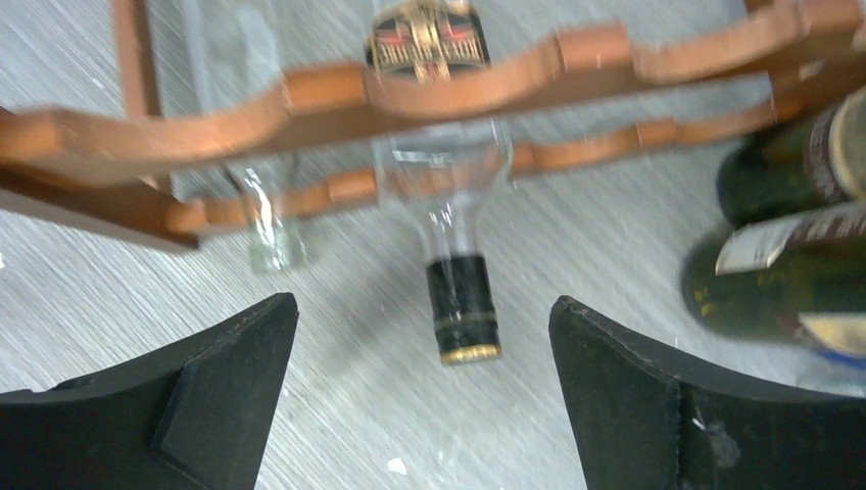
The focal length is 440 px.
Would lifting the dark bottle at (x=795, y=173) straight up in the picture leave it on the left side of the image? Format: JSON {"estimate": "no"}
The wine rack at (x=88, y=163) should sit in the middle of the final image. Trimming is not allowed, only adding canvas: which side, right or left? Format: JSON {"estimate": "left"}
